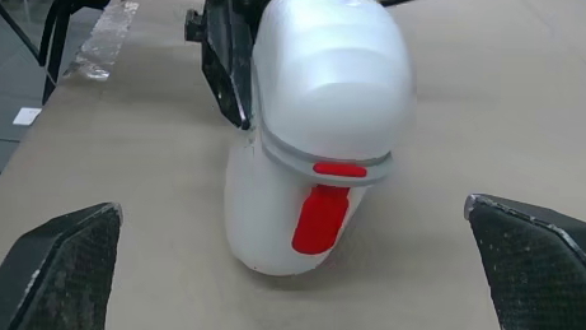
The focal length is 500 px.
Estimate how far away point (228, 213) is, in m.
0.198
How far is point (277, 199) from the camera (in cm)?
16.8
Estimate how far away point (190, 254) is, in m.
0.213
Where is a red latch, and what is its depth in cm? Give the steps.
Pixel: (324, 218)
Endpoints: (300, 213), (342, 225)
Apparent size = sqrt((342 - 300)^2 + (225 - 213)^2) = 44 px
Real size: about 1.4 cm
Depth = focal length * real size / apparent size = 500 * 1.4 / 44 = 15.9 cm
